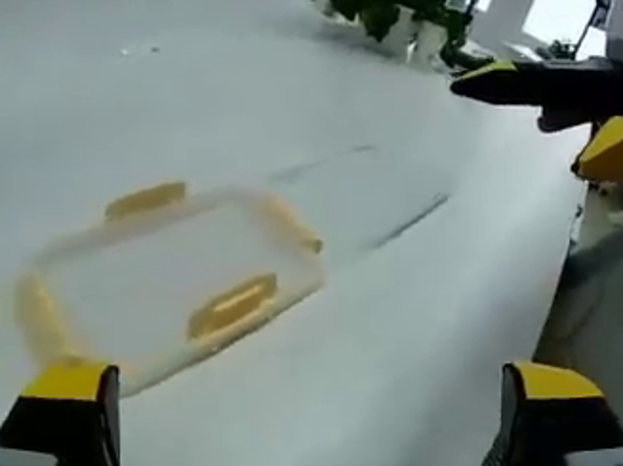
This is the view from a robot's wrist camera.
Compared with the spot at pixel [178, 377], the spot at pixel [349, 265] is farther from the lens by 0.103 m.
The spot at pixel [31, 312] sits 0.185 m from the camera.
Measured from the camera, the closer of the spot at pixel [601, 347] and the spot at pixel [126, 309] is the spot at pixel [126, 309].
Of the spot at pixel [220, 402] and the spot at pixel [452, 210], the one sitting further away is the spot at pixel [452, 210].
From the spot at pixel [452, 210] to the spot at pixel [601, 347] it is 0.209 m.
